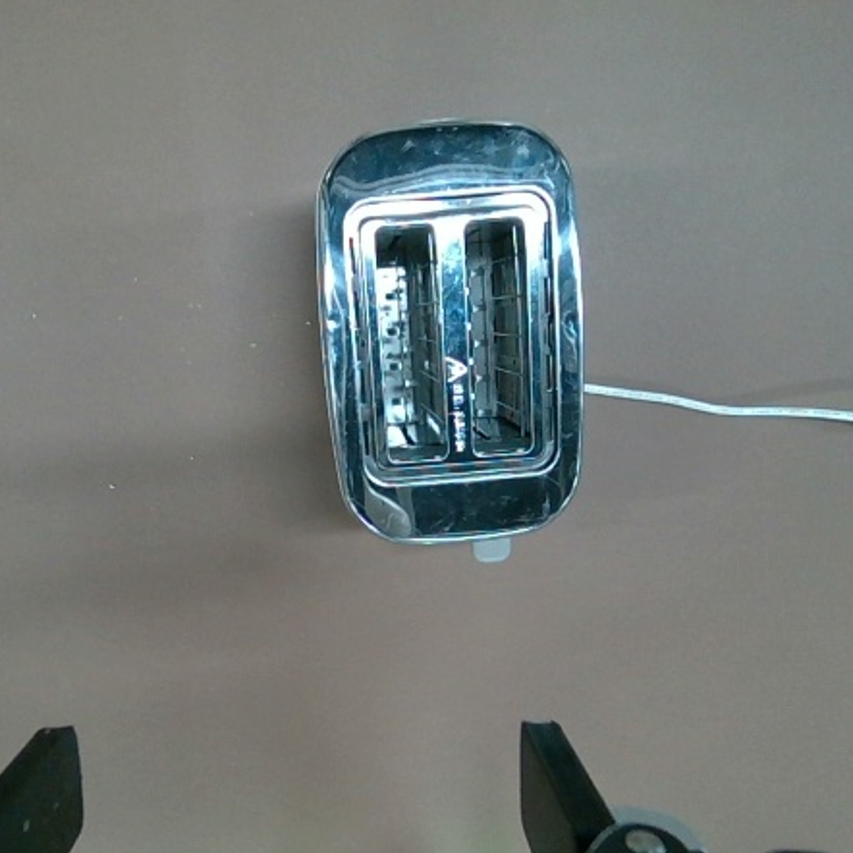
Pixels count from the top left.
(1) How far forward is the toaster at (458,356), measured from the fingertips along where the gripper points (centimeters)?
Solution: Roughly 29.1 centimetres ahead of the tips.
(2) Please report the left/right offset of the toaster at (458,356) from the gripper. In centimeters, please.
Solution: Approximately 7.8 centimetres to the right.
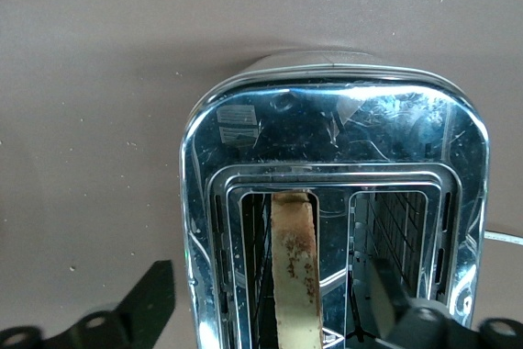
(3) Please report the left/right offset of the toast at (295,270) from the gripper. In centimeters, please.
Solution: Approximately 1.1 centimetres to the right.
